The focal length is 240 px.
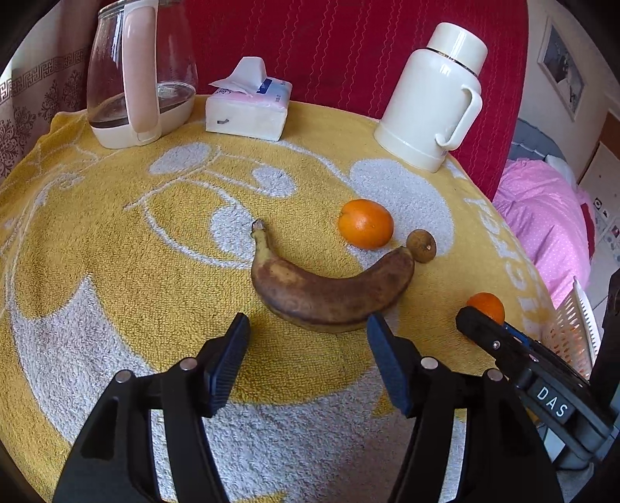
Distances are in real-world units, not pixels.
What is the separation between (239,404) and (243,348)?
30mm

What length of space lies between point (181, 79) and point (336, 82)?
1.708ft

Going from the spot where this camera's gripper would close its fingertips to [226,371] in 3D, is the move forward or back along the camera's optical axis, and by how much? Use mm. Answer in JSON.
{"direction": "back", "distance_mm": 50}

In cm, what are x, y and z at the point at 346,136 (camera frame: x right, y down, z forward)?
(5.6, -17.3, 31.0)

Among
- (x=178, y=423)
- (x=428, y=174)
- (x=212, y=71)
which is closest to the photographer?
(x=178, y=423)

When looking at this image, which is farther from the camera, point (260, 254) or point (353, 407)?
point (260, 254)

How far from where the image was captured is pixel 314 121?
1.020 feet

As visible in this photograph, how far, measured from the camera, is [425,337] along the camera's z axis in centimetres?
14.5

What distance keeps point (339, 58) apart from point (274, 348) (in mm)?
741

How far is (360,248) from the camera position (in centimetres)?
17.3

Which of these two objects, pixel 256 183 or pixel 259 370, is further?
pixel 256 183

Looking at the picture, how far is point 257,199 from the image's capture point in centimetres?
17.7

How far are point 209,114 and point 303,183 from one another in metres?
0.143

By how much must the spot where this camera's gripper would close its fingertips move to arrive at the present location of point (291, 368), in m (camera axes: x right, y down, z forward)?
(-0.008, 0.025, -0.015)

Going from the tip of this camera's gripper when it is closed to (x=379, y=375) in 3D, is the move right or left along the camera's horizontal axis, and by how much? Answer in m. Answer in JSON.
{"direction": "right", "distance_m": 0.042}

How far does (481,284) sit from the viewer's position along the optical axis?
194mm

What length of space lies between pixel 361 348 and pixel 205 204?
0.146 meters

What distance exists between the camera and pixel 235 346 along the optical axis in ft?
0.312

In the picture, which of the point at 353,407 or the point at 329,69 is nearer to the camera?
the point at 353,407

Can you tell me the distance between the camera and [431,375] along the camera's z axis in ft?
0.221

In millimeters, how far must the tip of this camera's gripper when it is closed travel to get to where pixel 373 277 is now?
45

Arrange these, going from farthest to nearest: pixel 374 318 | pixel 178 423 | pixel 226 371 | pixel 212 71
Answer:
pixel 212 71 > pixel 374 318 > pixel 226 371 > pixel 178 423

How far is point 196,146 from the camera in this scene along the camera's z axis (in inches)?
8.35

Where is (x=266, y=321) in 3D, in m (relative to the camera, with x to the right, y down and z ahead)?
(-0.023, 0.037, 0.129)

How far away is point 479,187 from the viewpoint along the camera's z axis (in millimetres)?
842

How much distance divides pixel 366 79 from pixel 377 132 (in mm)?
413

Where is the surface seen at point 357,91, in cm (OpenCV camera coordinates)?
(15.0, -49.6, 58.3)
